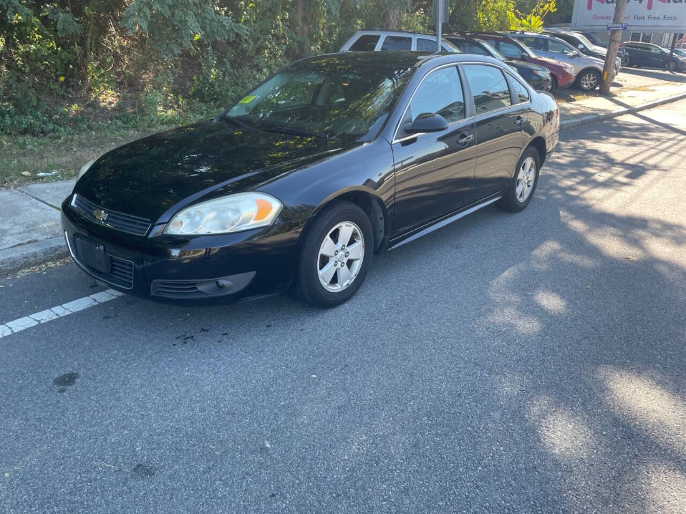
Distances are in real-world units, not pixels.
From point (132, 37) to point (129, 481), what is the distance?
9990 millimetres

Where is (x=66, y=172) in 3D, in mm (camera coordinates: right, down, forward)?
(-3031, -926, 6641)

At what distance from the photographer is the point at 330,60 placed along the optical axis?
5207 mm

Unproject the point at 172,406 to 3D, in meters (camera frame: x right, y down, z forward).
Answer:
(-0.85, 0.74, 3.02)

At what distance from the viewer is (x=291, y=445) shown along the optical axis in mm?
2773

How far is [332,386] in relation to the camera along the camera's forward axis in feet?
10.6

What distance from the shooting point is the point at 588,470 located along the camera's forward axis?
2709 mm

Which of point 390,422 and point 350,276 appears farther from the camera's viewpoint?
point 350,276

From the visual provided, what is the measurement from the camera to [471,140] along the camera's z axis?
500 centimetres

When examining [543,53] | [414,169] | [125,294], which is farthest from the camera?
[543,53]

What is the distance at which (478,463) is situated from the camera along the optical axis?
2715 millimetres

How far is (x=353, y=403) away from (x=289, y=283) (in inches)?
37.8

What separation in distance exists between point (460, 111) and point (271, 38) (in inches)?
331

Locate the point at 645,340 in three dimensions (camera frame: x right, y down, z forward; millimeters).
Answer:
(1927, 535, 3861)

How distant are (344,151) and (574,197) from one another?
406cm

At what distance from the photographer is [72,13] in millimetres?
9258

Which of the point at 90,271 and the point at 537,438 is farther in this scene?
the point at 90,271

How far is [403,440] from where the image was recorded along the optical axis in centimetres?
284

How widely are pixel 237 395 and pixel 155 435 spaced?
0.47 m

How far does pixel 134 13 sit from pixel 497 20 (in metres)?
15.1

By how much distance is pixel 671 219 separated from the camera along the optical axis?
20.8 ft

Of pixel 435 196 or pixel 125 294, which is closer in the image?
pixel 125 294

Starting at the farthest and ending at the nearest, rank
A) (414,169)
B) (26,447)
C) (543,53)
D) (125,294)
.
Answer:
(543,53) → (414,169) → (125,294) → (26,447)
